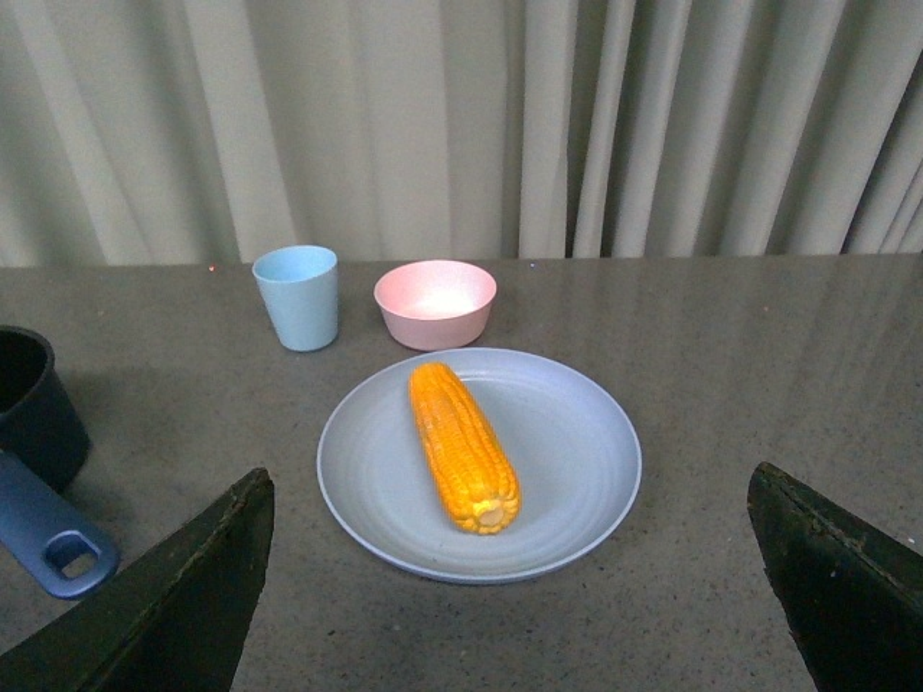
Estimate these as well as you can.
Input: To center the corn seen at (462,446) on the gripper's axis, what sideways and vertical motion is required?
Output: 0.9 cm left, 16.8 cm down
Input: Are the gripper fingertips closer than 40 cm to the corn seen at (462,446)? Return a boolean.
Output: True
